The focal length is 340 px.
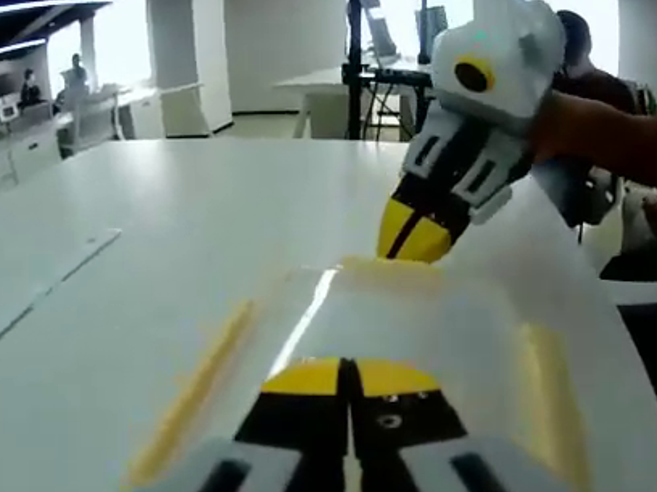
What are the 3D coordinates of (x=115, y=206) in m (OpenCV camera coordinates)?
(-0.354, -0.053, 0.477)

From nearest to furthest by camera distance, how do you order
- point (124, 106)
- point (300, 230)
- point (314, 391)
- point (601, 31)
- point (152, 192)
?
point (314, 391)
point (300, 230)
point (152, 192)
point (124, 106)
point (601, 31)

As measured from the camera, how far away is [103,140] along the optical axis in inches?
84.43

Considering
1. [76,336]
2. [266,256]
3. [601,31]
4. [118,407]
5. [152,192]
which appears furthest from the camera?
[601,31]

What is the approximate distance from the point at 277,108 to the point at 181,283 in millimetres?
4878

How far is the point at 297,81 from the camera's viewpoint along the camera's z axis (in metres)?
2.287

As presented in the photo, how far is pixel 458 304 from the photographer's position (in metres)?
0.270

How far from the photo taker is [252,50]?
432.0 cm

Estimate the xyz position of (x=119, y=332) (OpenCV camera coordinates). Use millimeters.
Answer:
(-184, 82, 253)

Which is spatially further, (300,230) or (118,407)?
(300,230)

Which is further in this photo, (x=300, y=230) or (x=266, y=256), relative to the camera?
(x=300, y=230)

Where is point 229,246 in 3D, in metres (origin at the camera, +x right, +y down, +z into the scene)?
(-0.111, 0.003, 0.371)

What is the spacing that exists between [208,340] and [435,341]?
175 mm

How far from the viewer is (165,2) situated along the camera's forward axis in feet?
10.464

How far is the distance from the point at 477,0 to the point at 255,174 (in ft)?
15.573

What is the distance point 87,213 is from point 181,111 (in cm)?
340.3

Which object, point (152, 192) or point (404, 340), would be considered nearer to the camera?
point (404, 340)

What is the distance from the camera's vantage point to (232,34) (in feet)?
13.896

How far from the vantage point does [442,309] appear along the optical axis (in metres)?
0.267

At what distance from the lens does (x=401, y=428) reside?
0.234ft

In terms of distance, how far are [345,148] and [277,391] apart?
622 mm

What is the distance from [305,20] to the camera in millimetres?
3963

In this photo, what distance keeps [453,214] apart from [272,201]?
0.308 metres
